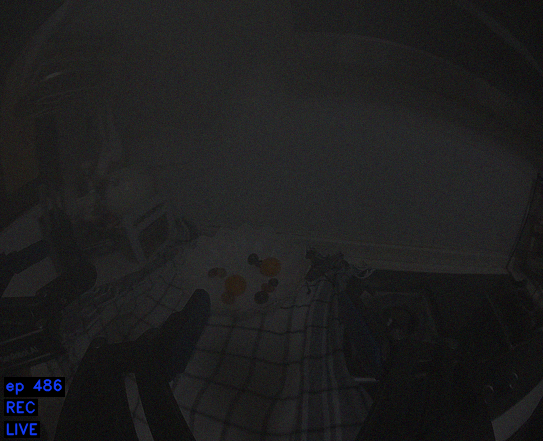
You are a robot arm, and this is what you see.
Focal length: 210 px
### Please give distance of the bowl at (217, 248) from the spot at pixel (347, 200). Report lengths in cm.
34.3 cm

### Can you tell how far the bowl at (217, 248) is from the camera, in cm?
51.7 cm

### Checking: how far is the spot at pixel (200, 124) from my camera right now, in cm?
45.8 cm

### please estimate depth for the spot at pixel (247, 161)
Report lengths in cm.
48.9 cm

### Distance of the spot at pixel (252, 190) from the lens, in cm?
52.5 cm

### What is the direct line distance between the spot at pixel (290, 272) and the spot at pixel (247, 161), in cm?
28.3 cm

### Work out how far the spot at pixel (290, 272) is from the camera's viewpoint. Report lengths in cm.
46.5 cm

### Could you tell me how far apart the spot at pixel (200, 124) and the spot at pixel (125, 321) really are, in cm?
50.1 cm

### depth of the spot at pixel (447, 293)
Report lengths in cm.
37.3 cm

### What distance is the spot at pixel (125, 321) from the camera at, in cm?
33.7 cm

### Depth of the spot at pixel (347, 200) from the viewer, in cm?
48.2 cm

